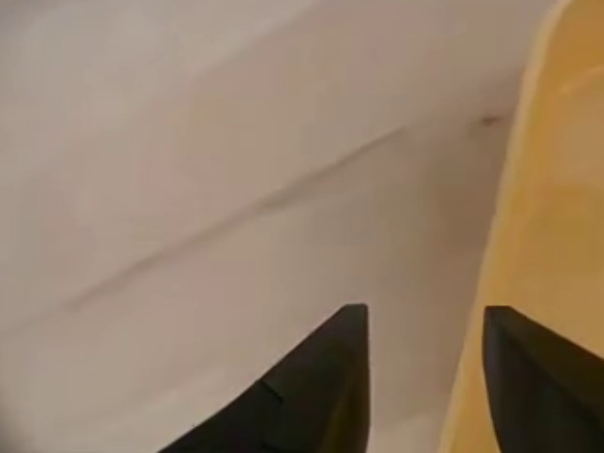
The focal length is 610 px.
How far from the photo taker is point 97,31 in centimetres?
22.2

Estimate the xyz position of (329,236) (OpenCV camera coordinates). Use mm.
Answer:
(10, 4, 212)

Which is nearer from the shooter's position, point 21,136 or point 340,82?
point 340,82

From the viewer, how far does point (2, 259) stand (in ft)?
0.79

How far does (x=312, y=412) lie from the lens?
67 mm

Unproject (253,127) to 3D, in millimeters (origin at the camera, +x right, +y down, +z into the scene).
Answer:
(-16, -34, 213)

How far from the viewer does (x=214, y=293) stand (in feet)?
0.73

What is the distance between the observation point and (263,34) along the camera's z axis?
20.7cm

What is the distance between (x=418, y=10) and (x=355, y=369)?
147 mm

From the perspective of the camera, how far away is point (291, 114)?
0.21 m

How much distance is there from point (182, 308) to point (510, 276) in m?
0.12

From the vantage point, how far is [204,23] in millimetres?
212

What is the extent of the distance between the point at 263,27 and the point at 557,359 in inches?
6.35

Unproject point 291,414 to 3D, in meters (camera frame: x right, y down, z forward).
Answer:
(-0.001, 0.020, 0.067)

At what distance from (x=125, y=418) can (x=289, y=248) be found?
9.2 cm

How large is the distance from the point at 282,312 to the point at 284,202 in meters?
0.04

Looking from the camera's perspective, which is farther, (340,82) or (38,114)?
(38,114)

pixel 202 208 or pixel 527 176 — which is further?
pixel 202 208

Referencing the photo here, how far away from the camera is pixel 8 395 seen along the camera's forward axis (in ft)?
0.81

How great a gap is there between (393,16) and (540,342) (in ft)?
0.46

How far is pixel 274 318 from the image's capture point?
220 millimetres
